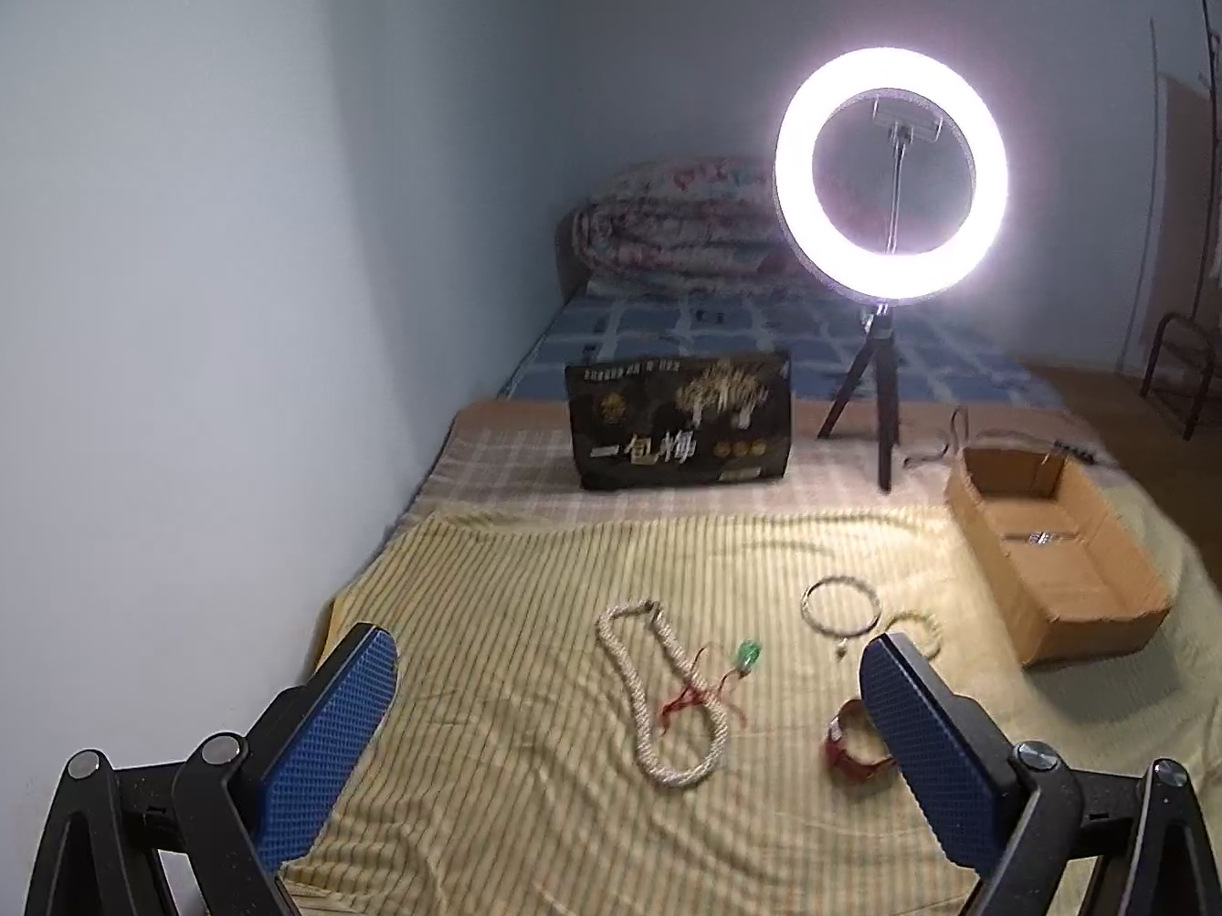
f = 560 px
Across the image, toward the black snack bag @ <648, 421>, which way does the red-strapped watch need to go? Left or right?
left
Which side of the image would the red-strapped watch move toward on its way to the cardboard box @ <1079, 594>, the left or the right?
right
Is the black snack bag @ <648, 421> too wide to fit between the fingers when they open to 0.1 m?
yes
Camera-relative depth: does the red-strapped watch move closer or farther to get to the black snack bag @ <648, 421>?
farther
